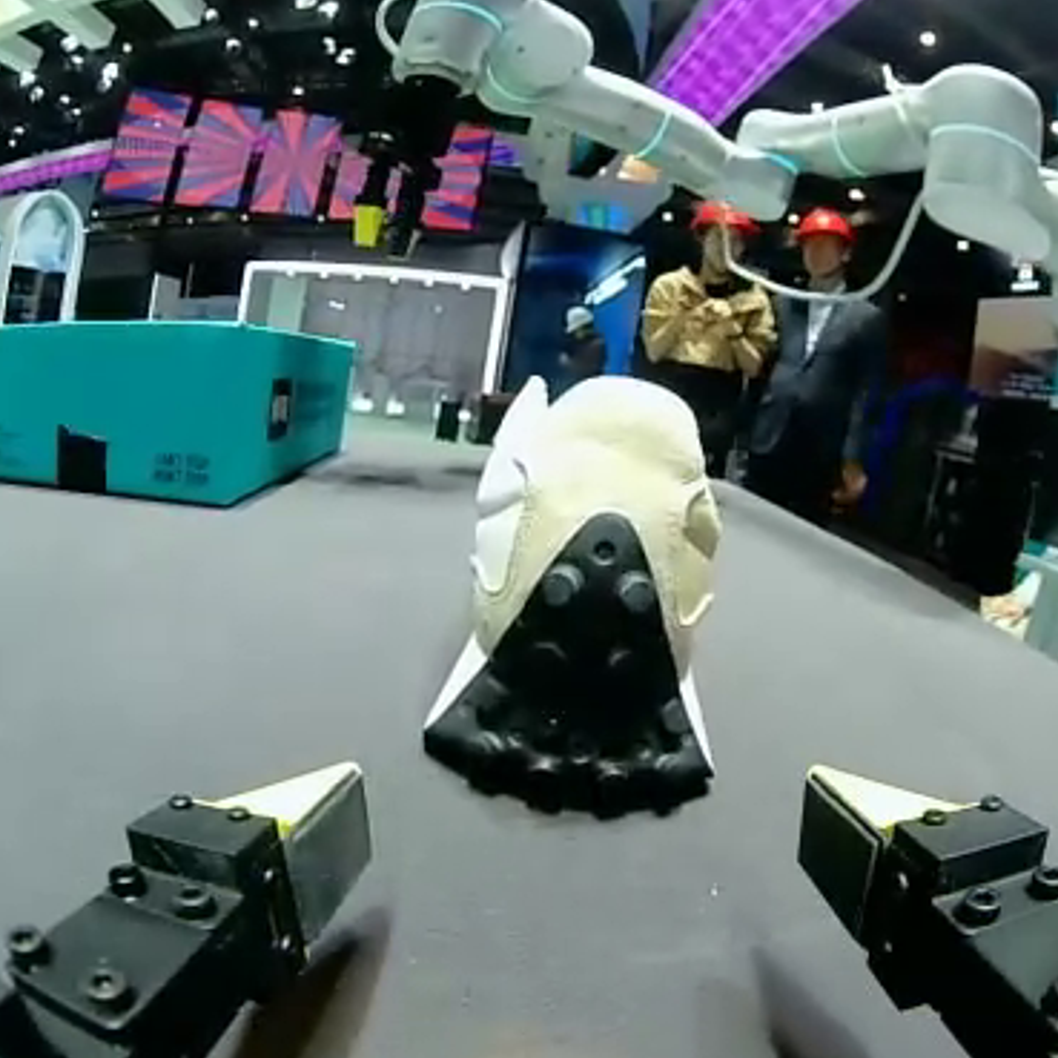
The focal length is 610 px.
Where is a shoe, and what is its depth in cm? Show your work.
Position in the image: (566, 706)
Opposite edges: (567, 806), (578, 384)
Size in the image = sqrt((578 - 567)^2 + (806 - 384)^2) = 422 px
True size: about 12.0 cm
Depth = focal length * true size / size in the image = 610 * 12.0 / 422 = 17.3 cm
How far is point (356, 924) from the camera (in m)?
0.110
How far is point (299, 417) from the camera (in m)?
0.531
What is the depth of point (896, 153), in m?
0.519
